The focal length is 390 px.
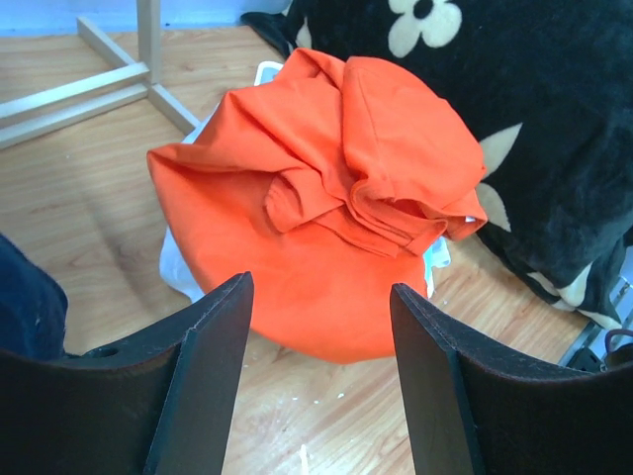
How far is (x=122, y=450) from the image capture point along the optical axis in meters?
0.060

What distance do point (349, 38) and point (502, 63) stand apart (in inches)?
8.45

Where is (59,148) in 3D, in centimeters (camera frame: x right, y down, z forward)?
(-28.1, -9.8, 40.7)

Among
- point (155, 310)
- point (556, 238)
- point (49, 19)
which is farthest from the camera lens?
point (49, 19)

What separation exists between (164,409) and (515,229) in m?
0.497

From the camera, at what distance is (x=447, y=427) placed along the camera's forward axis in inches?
3.14

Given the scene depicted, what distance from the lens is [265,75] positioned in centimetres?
48.2

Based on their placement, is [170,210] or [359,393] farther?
[359,393]

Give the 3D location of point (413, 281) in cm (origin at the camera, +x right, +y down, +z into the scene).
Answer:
(7.7, 3.4, 32.7)

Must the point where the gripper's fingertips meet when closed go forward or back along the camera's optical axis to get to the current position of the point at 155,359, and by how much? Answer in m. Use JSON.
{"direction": "back", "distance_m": 0.081}

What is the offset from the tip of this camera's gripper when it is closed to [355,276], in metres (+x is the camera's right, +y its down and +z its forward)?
(0.027, 0.010, 0.161)

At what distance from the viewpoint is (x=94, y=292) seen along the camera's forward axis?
346 mm

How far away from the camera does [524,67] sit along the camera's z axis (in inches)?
16.28

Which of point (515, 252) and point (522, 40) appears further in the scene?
point (515, 252)

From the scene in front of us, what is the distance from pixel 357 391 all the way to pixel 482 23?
42.3 cm

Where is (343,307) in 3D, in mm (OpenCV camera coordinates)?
(16, 50, 295)

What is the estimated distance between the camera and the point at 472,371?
0.068 meters

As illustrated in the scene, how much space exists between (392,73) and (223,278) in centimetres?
24.8

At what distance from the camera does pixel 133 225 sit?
393 millimetres

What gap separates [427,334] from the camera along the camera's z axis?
0.096 meters

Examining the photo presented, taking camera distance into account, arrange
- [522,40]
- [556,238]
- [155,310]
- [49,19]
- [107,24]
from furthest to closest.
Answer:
[107,24], [49,19], [556,238], [522,40], [155,310]

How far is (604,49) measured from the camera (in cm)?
38.4

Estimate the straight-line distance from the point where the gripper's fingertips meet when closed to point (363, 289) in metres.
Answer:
0.161

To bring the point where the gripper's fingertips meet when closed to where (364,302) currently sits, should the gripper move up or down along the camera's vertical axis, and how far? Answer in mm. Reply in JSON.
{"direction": "down", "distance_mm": 29}

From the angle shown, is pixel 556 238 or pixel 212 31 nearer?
pixel 556 238

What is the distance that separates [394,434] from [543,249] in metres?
0.287

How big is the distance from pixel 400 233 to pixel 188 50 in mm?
458
